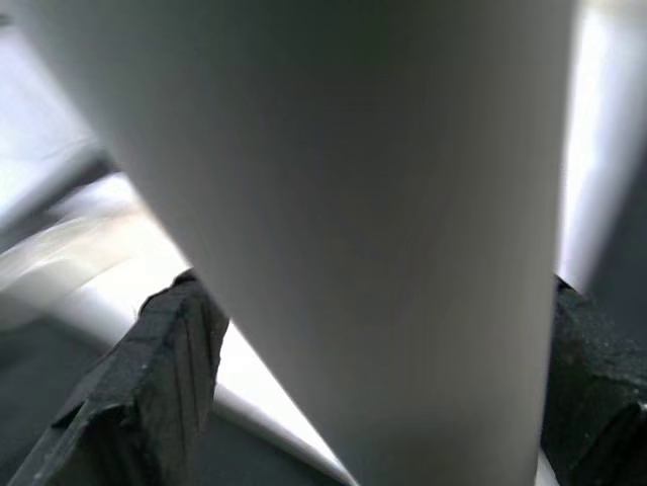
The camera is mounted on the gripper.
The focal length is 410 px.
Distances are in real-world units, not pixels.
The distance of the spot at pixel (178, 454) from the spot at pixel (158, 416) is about 1.1 cm.
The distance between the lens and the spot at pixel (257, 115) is 6.2 cm.
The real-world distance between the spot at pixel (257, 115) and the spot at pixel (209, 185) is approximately 1.7 cm.
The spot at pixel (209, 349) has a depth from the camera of 8.1 cm.
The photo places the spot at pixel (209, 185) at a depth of 7.2 cm.
